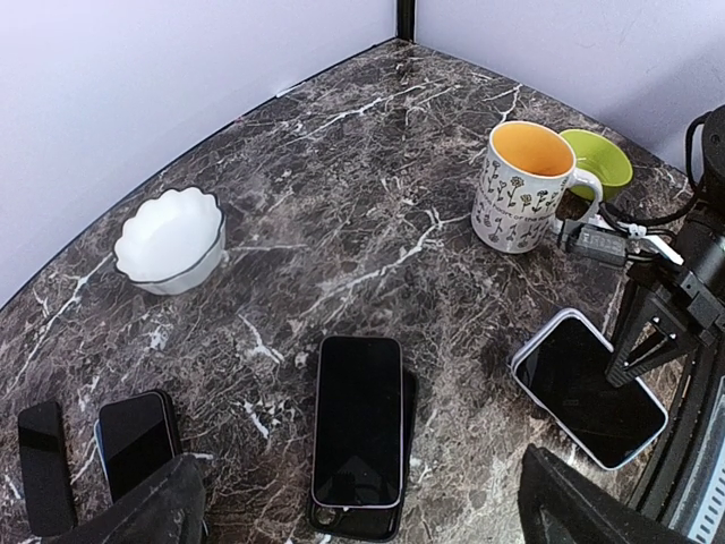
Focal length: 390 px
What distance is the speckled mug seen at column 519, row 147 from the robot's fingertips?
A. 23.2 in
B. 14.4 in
B

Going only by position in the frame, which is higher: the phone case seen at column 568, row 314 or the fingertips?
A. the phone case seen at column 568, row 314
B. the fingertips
A

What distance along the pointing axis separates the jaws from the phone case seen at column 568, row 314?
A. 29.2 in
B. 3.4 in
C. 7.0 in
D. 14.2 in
C

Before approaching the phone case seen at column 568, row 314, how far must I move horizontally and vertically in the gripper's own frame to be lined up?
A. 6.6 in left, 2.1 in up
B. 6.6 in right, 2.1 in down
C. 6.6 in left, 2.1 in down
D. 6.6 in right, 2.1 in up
B

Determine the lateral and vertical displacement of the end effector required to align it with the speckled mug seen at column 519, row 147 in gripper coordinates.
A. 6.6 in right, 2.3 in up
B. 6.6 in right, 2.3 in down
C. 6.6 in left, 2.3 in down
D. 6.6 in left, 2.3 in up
A

